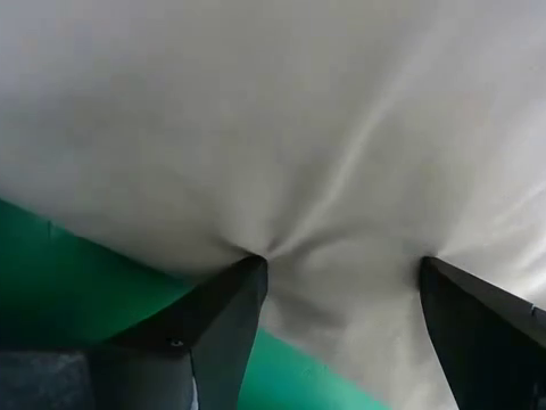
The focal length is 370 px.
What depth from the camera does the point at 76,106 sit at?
8.5 cm

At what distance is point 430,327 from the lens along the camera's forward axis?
0.093 meters

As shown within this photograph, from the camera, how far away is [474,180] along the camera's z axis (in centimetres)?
11.1

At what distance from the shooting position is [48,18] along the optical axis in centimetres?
7.9

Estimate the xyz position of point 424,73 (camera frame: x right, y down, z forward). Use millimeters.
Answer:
(43, -37, 101)

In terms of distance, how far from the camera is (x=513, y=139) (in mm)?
111

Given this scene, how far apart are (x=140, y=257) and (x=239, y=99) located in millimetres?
49

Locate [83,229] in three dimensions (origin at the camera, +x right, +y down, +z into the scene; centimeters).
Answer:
(-4.7, 0.6, 9.4)

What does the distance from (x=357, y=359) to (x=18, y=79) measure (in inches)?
4.79

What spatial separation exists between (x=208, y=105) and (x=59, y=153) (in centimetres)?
3.6

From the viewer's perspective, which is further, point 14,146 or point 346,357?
point 346,357

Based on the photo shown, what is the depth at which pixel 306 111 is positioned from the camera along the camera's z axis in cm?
9.6

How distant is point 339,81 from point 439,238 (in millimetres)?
59

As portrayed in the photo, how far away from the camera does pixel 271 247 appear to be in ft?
0.345

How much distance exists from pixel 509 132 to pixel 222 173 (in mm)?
89

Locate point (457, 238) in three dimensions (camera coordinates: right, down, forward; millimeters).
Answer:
(60, 11, 115)

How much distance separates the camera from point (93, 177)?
0.090 meters

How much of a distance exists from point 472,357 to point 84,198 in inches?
3.73

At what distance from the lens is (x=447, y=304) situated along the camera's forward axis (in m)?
0.084
